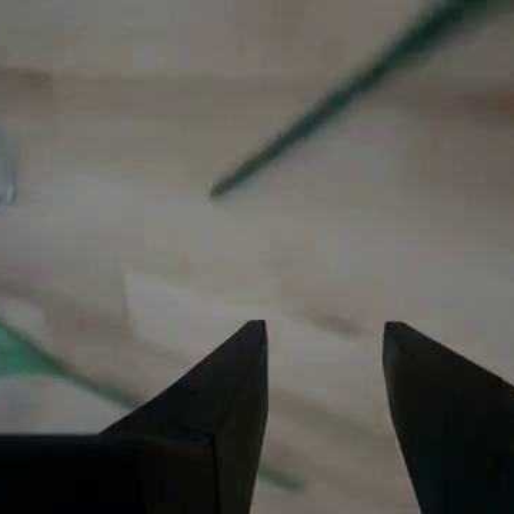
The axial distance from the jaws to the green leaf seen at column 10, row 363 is 0.190 m.
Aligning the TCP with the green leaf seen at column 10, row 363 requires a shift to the left.
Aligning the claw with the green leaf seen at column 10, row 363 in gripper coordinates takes 0.209 m to the left and 0.131 m down.
